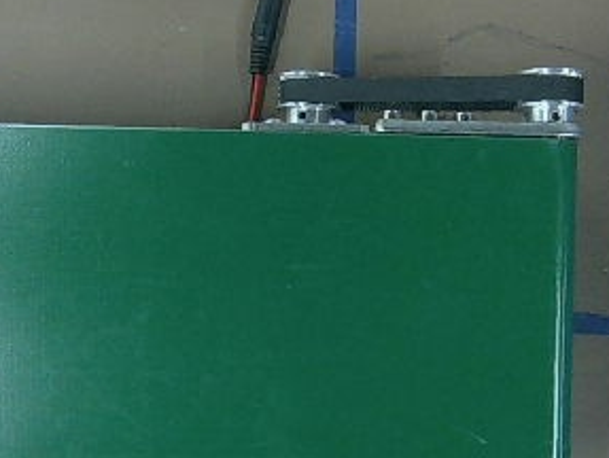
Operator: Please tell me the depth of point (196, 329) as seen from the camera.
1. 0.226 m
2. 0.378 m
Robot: 2
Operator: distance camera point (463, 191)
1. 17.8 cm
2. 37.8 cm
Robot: 2
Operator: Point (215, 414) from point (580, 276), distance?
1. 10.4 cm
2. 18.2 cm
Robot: 2
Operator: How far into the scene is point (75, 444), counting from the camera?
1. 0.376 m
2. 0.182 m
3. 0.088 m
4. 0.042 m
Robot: 1
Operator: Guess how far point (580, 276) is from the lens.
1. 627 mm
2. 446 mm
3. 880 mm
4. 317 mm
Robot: 2
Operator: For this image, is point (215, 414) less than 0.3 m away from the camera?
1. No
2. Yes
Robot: 1
